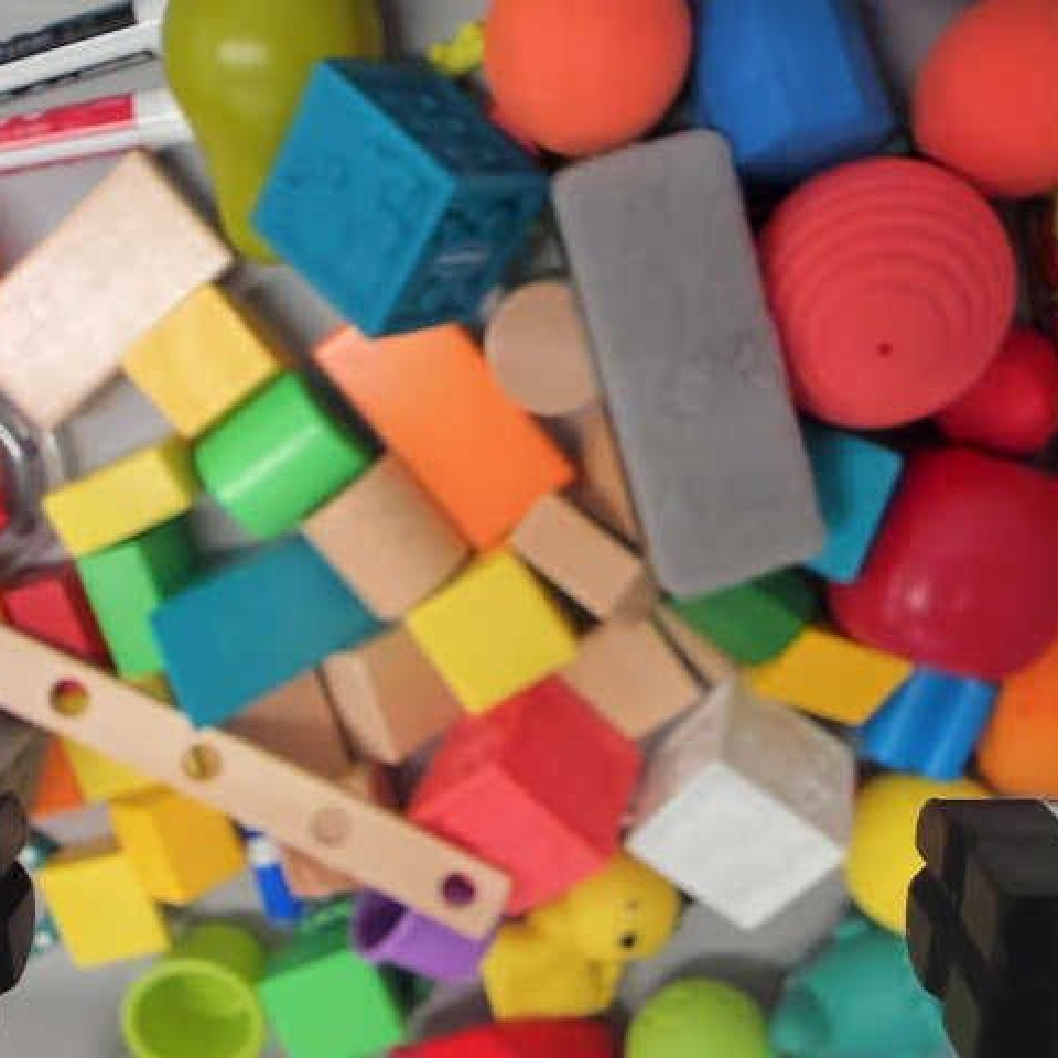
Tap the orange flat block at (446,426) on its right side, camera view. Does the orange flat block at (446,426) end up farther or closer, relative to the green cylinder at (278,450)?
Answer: closer
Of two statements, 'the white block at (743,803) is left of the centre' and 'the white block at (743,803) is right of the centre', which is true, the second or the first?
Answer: the second
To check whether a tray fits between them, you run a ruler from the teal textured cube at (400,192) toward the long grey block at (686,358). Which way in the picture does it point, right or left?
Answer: right
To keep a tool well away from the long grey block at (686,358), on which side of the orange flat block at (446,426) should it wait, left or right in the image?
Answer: left
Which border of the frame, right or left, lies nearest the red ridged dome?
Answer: right
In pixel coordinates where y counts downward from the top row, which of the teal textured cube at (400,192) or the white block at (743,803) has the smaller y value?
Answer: the teal textured cube
